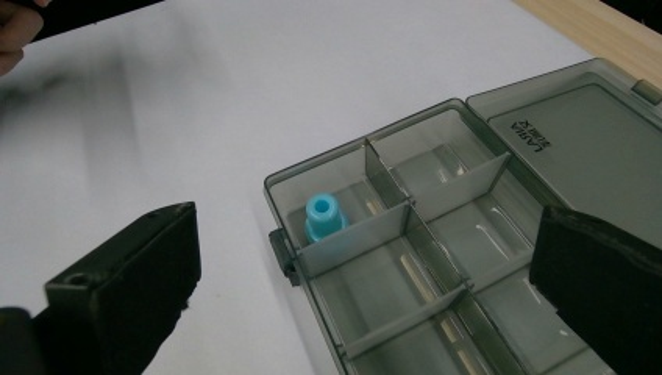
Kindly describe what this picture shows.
The picture shows a translucent grey compartmented box on a white surface, with a small blue plastic piece in one compartment and black gripper jaws in the foreground.

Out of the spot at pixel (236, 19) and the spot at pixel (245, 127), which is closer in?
The spot at pixel (245, 127)

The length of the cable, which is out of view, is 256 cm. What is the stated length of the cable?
256 cm

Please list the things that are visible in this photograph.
A translucent grey compartmented box, a small blue plastic piece, two black gripper jaws, a white surface and part of a person's hand are visible.

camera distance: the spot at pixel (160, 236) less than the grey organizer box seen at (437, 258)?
Yes

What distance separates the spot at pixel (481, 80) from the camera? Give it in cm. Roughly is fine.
27 cm

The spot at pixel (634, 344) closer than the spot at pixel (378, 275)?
Yes

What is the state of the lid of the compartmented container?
It is open.

